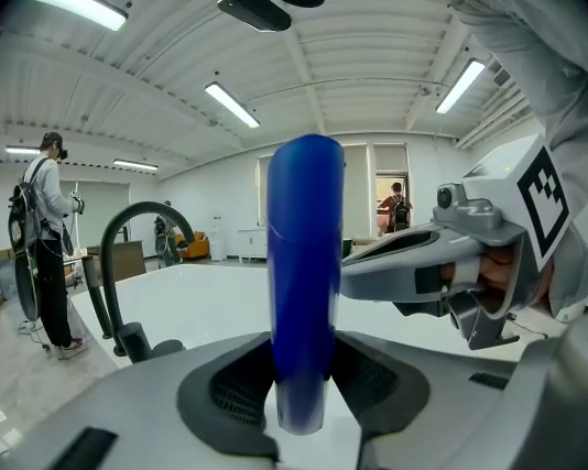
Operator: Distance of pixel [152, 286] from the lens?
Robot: 77.7 centimeters.
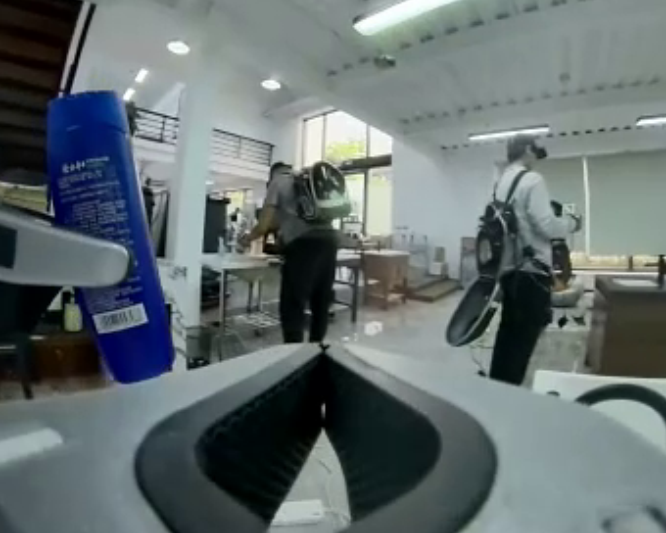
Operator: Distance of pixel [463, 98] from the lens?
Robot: 338.0 centimeters.
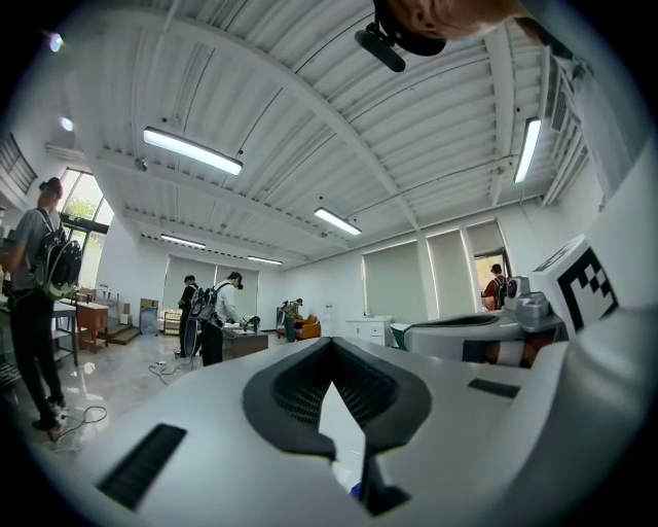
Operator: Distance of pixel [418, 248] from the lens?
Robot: 332.6 centimeters.
